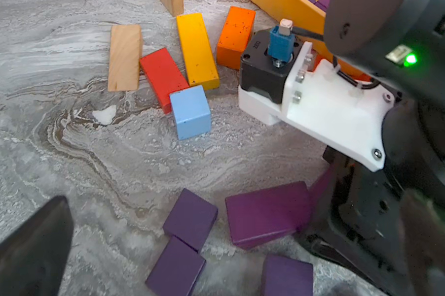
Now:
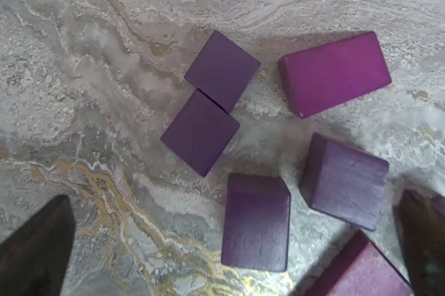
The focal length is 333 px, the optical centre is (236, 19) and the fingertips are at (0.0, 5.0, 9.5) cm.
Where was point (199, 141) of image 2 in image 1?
[175, 278]
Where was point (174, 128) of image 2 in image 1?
[154, 272]
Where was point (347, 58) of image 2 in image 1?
[276, 196]
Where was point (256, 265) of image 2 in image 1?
out of view
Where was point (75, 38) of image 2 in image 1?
[77, 212]
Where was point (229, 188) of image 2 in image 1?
out of view
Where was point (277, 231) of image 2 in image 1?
out of view
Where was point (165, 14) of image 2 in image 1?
[147, 184]
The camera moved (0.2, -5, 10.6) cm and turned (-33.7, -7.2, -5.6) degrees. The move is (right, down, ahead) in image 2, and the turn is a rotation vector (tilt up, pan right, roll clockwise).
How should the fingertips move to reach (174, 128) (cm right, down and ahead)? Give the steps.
Same point in image 1: (154, 272)
Lens distortion: small, but non-square pixels can throw off triangulation
Estimated depth ≈ 17.0 cm
Right of the camera ≈ -3.2 cm
Down from the camera ≈ 5.2 cm
From the fingertips = (right, down, depth) − fingertips = (-3.2, 5.2, 17.0) − (0.0, 5.0, 9.5) = (-3.2, 0.2, 7.5) cm
If I closed now, would that point be between the fingertips? no
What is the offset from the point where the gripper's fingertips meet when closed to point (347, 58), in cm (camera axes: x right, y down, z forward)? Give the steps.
Same point in image 1: (276, 196)
Lens distortion: small, but non-square pixels can throw off triangulation
Estimated depth ≈ 17.7 cm
Right of the camera = (x − centre x) × depth / focal length = (347 − 236) × 17.7 / 333 = 5.9 cm
Down from the camera = (y − centre y) × depth / focal length = (58 − 19) × 17.7 / 333 = 2.1 cm
From the fingertips = (right, down, depth) − fingertips = (5.9, 2.1, 17.7) − (0.0, 5.0, 9.5) = (5.9, -2.9, 8.2) cm
If I closed now, would that point be between the fingertips? no
